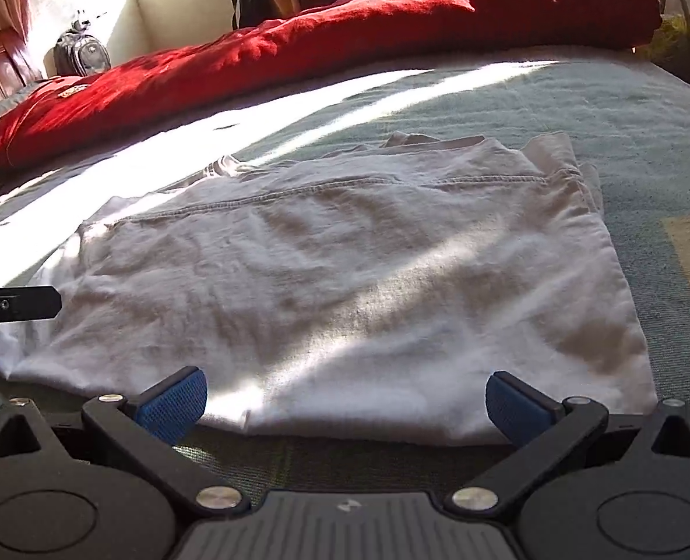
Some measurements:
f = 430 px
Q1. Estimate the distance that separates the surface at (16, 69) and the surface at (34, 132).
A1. Approximately 810 mm.

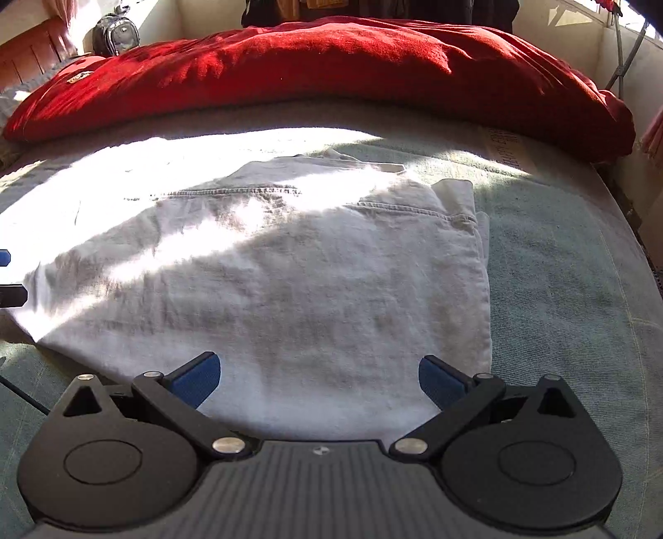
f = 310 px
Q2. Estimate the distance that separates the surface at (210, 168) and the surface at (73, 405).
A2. Approximately 317 mm.

